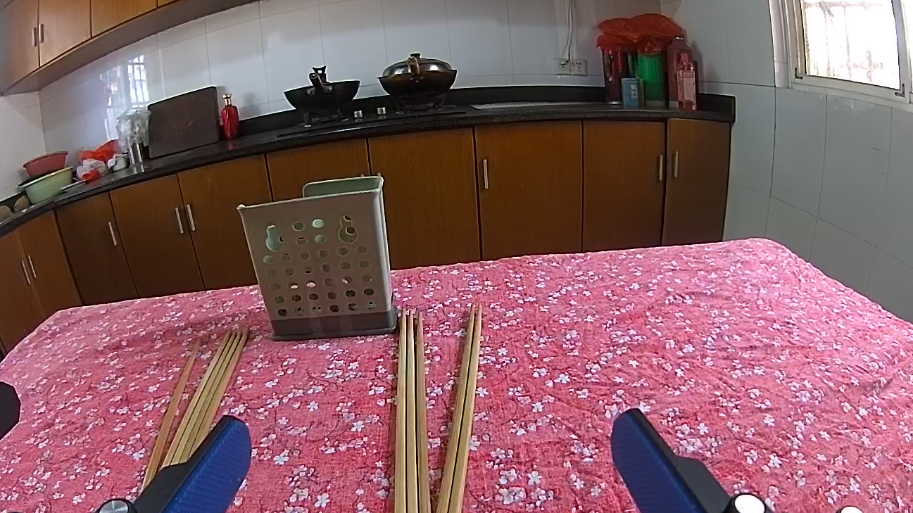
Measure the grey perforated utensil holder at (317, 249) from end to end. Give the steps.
Real size ≈ 14.9 cm
Edges: (309, 184), (325, 337)
Apparent size = √((325 - 309)² + (337 - 184)²) = 154 px
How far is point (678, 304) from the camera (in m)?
0.41
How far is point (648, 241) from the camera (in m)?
1.63
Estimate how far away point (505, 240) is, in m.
1.60
